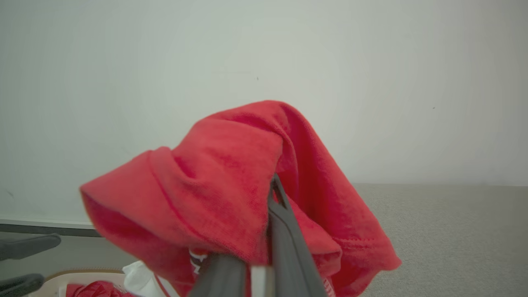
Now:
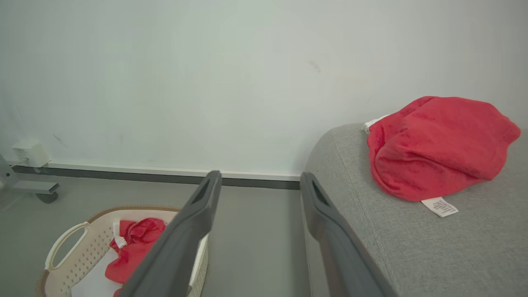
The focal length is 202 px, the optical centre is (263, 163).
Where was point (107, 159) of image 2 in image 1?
[61, 216]
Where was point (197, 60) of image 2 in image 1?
[157, 129]
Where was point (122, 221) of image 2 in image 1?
[69, 285]
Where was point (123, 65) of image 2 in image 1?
[86, 131]
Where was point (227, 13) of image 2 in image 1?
[183, 94]
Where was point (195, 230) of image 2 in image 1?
on the gripper
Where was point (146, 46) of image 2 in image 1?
[109, 116]
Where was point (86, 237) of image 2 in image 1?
out of view
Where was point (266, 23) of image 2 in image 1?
[216, 103]
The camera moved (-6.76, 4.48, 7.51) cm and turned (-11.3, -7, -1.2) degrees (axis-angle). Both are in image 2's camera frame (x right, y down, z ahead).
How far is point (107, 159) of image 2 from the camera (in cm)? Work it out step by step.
Match in image 1: (61, 216)
Lens distortion: too large to triangulate
Estimated depth: about 75.3 cm
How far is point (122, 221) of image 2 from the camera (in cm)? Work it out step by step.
Match in image 1: (69, 285)
Lens distortion: too large to triangulate
Estimated depth: about 49.6 cm
